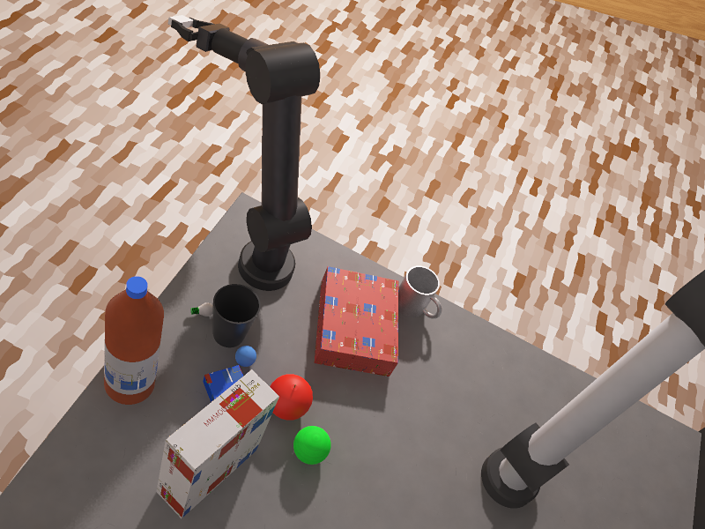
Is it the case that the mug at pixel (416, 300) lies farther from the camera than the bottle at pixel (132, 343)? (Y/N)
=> Y
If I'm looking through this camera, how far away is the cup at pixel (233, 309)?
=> Its depth is about 4.7 feet.
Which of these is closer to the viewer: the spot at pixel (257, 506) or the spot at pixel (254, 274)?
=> It looks like the spot at pixel (257, 506) is nearer.
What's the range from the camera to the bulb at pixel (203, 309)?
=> 4.7 feet, roughly.
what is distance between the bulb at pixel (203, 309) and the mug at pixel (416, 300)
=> I'd say 1.4 feet.
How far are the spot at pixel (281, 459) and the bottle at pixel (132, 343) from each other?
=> Just about 1.2 feet.
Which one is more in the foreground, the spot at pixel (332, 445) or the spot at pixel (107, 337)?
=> The spot at pixel (107, 337) is the nearer one.
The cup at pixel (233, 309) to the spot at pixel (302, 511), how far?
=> About 1.3 feet.
